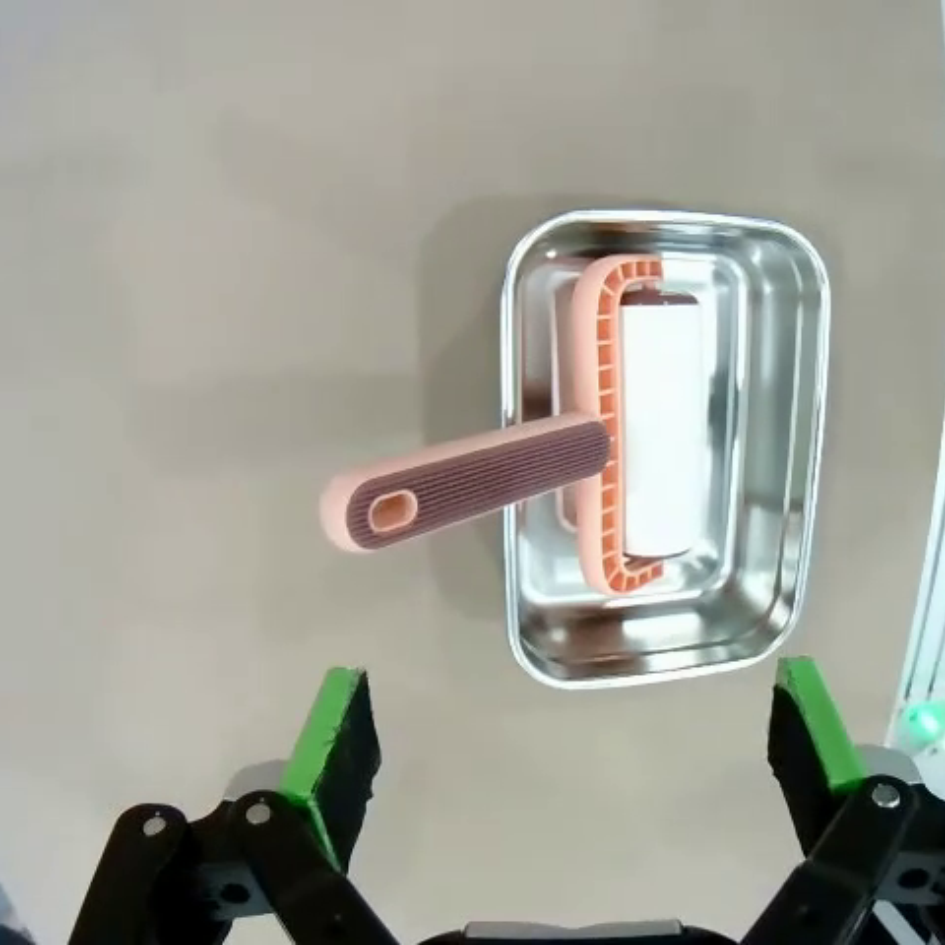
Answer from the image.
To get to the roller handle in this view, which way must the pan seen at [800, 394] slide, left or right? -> left
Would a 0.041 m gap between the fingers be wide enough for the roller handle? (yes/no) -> Yes.
